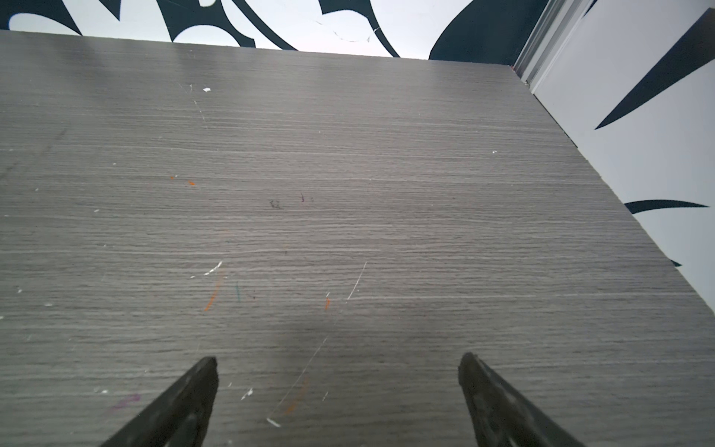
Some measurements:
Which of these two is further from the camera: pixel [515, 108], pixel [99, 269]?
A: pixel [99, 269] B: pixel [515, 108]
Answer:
B
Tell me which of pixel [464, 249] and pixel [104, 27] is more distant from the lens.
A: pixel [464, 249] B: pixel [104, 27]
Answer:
B
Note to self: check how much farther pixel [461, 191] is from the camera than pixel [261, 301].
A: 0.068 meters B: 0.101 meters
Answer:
A
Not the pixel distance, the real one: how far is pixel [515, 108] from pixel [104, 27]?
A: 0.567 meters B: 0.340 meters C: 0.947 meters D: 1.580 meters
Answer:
A
